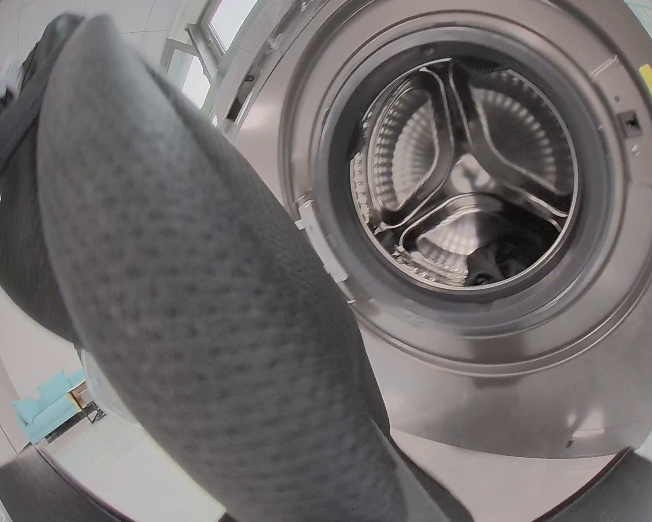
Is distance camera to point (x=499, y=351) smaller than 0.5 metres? Yes
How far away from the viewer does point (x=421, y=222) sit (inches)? 20
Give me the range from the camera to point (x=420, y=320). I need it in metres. 0.26
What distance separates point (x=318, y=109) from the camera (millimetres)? 242
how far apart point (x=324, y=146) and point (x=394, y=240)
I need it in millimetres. 368
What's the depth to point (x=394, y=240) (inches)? 22
